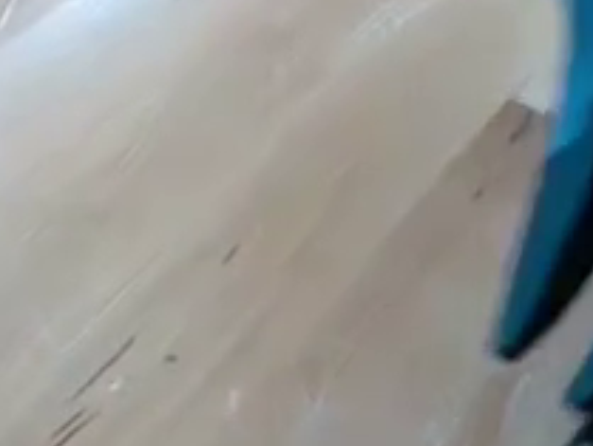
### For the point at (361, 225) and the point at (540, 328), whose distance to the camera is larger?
the point at (361, 225)

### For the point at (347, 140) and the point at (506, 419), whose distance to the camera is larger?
the point at (347, 140)

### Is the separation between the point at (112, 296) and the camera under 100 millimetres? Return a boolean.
false

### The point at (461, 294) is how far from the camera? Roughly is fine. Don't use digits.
two hundred forty-two millimetres

